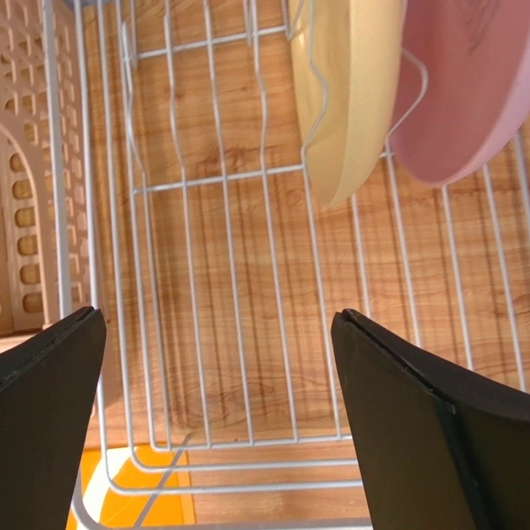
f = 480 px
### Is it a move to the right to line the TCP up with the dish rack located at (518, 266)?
Yep

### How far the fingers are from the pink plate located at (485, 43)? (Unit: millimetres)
172 millimetres

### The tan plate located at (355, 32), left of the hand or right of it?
Right

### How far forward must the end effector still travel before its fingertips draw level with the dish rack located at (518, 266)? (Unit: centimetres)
12.4 centimetres

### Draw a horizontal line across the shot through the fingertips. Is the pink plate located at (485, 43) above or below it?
Above

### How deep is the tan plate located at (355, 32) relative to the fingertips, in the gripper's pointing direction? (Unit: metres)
0.096 metres

